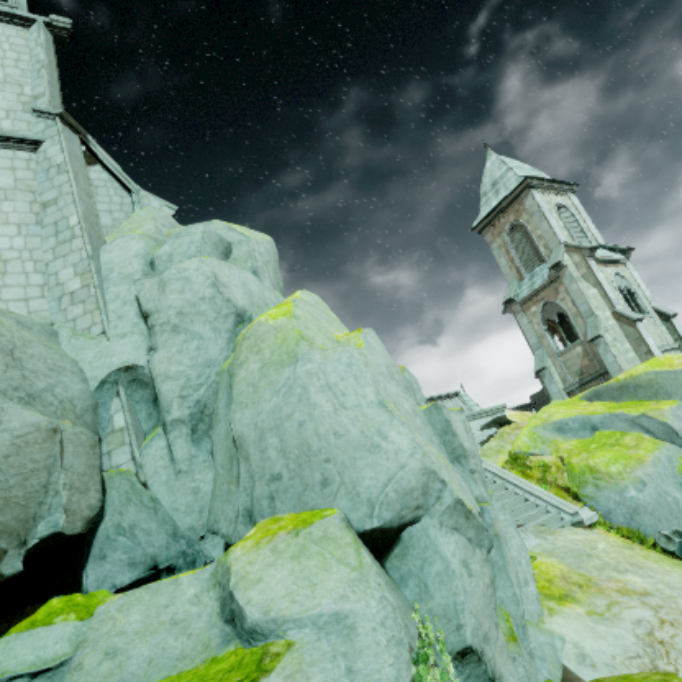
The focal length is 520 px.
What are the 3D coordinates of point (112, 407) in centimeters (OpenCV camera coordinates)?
(-463, 128, 1136)

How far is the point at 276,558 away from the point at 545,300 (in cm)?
2849

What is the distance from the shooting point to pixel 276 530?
23.1ft

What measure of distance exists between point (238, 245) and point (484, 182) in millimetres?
27781

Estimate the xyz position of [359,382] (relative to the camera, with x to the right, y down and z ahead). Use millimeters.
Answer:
(323, 594, 8151)

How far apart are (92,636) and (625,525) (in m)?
15.4

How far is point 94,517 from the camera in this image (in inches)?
355

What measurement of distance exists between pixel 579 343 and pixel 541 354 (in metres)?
2.59

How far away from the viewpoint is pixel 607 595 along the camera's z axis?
11.1m

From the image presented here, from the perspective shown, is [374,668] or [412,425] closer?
[374,668]

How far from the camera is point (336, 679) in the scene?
568 centimetres

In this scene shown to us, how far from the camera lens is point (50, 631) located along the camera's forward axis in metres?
7.80

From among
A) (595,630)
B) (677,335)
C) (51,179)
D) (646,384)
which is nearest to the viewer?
(595,630)

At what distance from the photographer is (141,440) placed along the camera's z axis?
1128cm

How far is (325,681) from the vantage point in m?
5.59

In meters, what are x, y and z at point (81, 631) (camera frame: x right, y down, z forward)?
(-3.46, 3.86, 7.89)

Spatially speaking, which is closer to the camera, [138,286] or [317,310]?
[317,310]

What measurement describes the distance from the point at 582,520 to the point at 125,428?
1206 centimetres

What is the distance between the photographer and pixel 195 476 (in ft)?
35.3

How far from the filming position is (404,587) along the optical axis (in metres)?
7.54

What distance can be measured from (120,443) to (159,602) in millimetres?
4962

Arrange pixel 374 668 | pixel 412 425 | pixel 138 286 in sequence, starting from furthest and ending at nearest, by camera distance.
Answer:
pixel 138 286, pixel 412 425, pixel 374 668
